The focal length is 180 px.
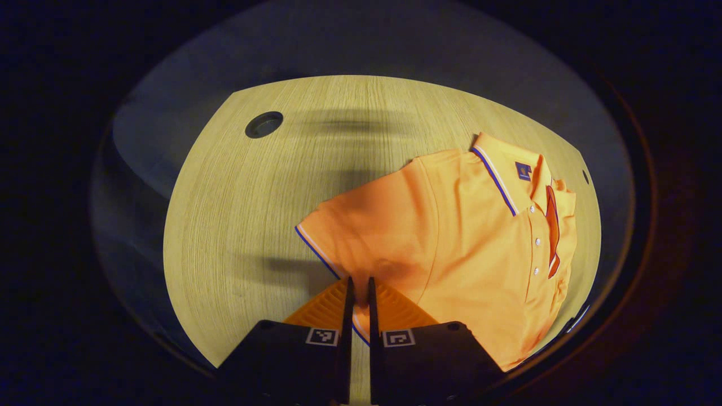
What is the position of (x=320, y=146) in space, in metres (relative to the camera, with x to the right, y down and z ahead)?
(-0.043, -0.074, 0.177)

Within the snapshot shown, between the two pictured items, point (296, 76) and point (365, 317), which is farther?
point (296, 76)

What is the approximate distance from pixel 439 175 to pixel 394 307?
142 millimetres

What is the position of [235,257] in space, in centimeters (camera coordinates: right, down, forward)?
(-12.6, 5.6, 14.4)

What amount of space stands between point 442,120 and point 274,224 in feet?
0.787

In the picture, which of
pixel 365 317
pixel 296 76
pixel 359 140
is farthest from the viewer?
pixel 296 76

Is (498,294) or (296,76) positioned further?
(296,76)

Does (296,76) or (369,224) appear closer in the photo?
(369,224)

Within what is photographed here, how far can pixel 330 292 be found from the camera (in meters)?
0.113

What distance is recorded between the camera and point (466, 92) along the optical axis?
228mm

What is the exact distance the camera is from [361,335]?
0.120 m

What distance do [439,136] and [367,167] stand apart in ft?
0.335

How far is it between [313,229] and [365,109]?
0.565ft

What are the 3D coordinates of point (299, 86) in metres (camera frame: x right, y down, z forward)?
(-0.096, -0.217, 0.211)

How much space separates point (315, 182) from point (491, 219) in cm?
18.5

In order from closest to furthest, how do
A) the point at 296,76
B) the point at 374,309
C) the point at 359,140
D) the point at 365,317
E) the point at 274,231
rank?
the point at 374,309 → the point at 365,317 → the point at 274,231 → the point at 359,140 → the point at 296,76

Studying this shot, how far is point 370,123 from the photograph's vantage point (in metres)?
0.187

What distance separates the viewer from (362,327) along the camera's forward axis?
12.2 centimetres

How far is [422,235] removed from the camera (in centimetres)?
15.2

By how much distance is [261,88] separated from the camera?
0.703 feet

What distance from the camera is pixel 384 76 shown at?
8.65 inches

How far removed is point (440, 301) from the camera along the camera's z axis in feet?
0.441

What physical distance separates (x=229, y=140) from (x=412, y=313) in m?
0.287
